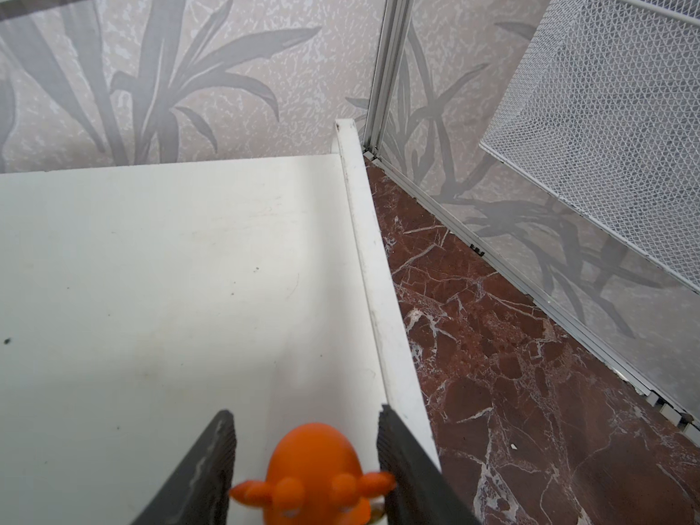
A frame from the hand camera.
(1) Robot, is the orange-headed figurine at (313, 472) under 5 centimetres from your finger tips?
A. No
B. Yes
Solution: B
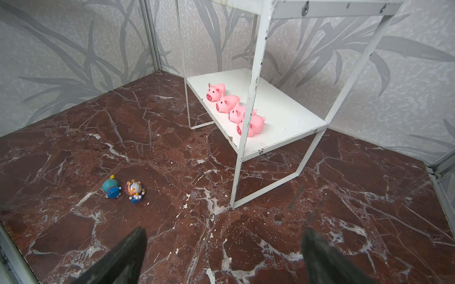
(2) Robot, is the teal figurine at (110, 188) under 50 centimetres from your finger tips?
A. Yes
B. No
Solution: A
